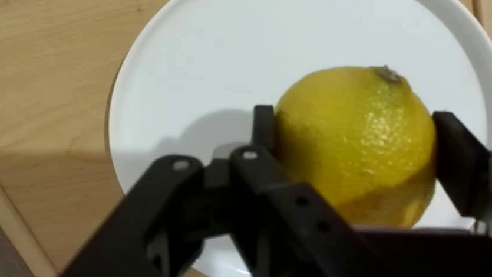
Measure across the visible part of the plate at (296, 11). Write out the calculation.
True size ≈ 23.4 cm
Opposite edges: (116, 79), (489, 40)
Apparent size = sqrt((489 - 116)^2 + (79 - 40)^2) = 375 px
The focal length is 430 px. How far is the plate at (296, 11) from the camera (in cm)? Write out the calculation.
Distance = focal length * true size / apparent size = 430 * 23.4 / 375 = 26.8 cm
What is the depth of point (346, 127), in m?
0.138
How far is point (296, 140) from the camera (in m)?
0.143
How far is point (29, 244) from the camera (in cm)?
35.5
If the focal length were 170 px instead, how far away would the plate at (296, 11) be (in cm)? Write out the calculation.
Distance = focal length * true size / apparent size = 170 * 23.4 / 375 = 10.6 cm
